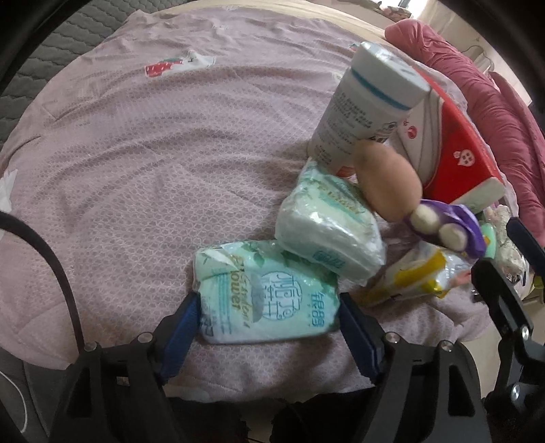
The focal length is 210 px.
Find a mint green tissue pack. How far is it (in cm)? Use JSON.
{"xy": [266, 293], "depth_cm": 9.8}
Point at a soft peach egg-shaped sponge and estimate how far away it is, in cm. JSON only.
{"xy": [385, 181], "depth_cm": 10.4}
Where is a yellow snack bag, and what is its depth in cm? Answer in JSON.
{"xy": [416, 276], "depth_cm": 8.6}
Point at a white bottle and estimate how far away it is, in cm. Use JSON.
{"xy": [368, 99], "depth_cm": 8.7}
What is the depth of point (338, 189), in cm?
11.2
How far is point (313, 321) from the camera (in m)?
0.098
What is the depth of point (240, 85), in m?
0.168
